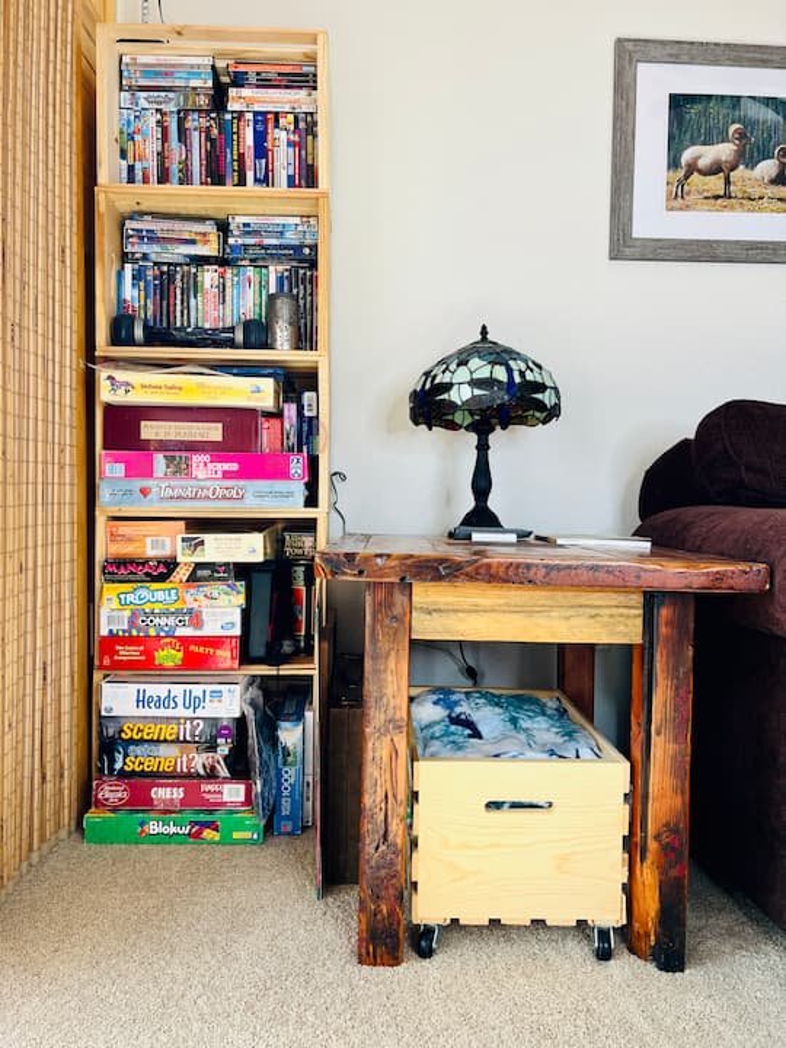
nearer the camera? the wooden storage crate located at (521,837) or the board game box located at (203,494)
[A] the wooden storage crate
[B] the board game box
A
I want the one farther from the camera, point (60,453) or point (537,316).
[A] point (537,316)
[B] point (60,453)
A
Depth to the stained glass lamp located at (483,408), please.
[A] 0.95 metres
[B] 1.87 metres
B
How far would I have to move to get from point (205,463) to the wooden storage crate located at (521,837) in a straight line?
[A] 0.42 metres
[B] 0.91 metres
B
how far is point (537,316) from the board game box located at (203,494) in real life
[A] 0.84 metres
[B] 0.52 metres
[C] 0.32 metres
A
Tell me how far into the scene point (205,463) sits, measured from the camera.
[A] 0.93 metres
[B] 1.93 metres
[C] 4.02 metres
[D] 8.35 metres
B
